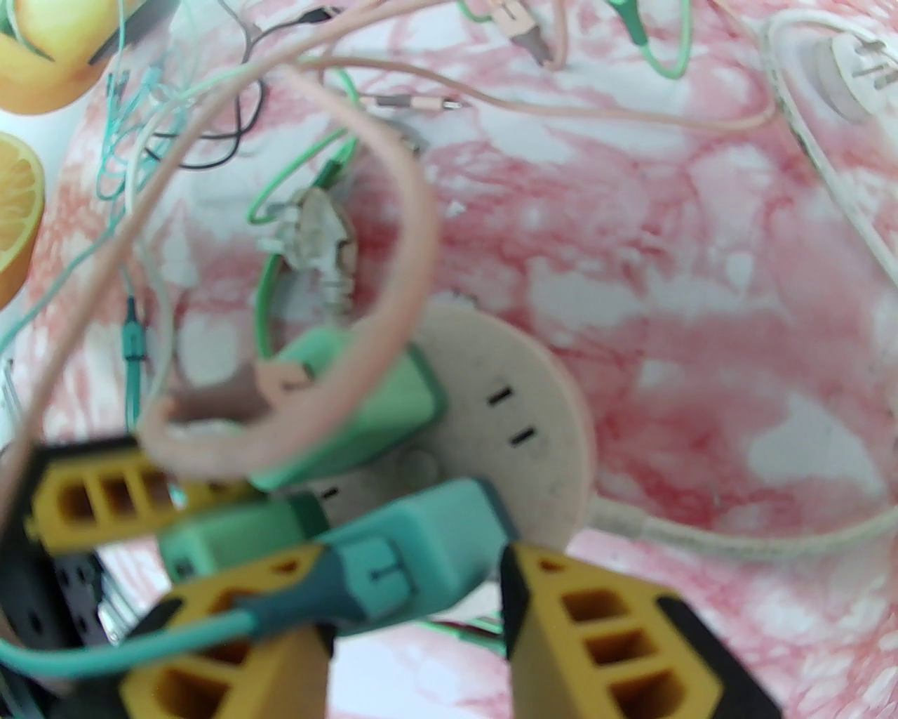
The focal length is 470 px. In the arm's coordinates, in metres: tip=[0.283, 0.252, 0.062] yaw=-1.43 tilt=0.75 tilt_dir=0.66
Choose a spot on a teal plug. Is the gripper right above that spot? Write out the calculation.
Teal plug: pixel (428, 537)
Going straight down, the gripper lands at: (431, 574)
Offset right in the picture ~ 0.002 m
Offset up in the picture ~ 0.010 m
Picture right, in the arm's axes = (cos(yaw), sin(yaw)) = (cos(-1.43), sin(-1.43)) = (0.140, -0.990)
Picture up, in the arm's axes = (-sin(yaw), cos(yaw)) = (0.990, 0.140)
Move = offset right * picture right + offset up * picture up = 0.002 * (0.140, -0.990) + 0.010 * (0.990, 0.140) = (0.010, -0.001) m
Goal = tip + move = (0.283, 0.252) + (0.010, -0.001) = (0.293, 0.251) m
Length of the move = sqrt(0.010**2 + (-0.001)**2) = 0.010 m
Lined up (within 0.02 m)? 0.010 < 0.02, so yes
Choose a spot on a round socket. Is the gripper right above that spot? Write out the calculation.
Round socket: pixel (519, 400)
Going straight down, the gripper lands at: (431, 574)
Offset right in the picture ~ 0.010 m
Offset up in the picture ~ 0.038 m
Picture right, in the arm's axes = (cos(yaw), sin(yaw)) = (cos(-1.43), sin(-1.43)) = (0.140, -0.990)
Picture up, in the arm's axes = (-sin(yaw), cos(yaw)) = (0.990, 0.140)
Move = offset right * picture right + offset up * picture up = 0.010 * (0.140, -0.990) + 0.038 * (0.990, 0.140) = (0.039, -0.005) m
Goal = tip + move = (0.283, 0.252) + (0.039, -0.005) = (0.322, 0.247) m
Length of the move = sqrt(0.039**2 + (-0.005)**2) = 0.039 m
Lined up (within 0.02 m)? 0.039 >= 0.02, so no
